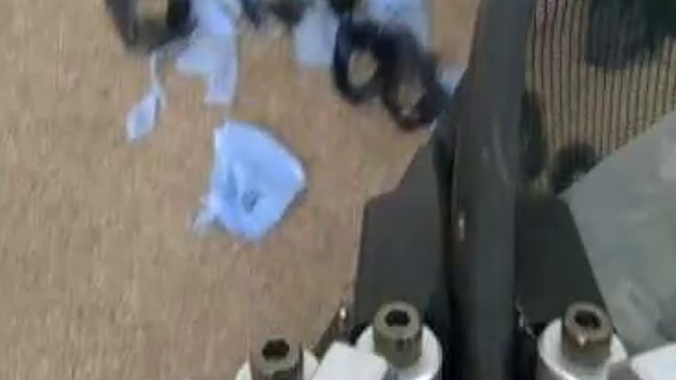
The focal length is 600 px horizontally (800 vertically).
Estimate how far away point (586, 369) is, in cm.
9.0
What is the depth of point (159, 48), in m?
0.385
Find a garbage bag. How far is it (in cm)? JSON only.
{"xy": [256, 178], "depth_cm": 38.6}
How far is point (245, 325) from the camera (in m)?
0.369
